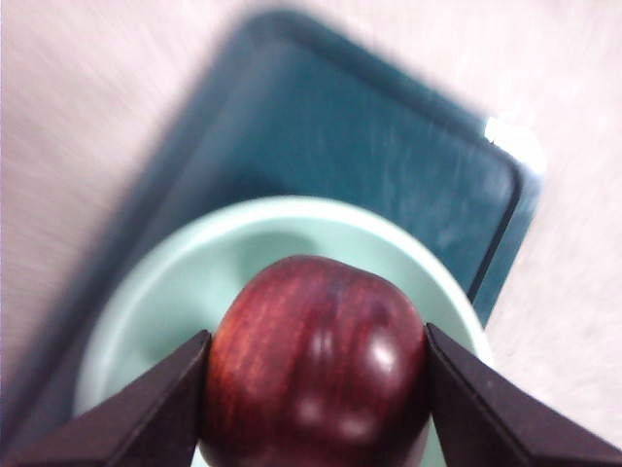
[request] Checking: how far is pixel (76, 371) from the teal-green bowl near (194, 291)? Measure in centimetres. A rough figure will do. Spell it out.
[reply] seven centimetres
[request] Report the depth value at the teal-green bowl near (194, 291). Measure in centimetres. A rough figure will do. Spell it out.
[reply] fifteen centimetres
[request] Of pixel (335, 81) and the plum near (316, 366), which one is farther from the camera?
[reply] pixel (335, 81)
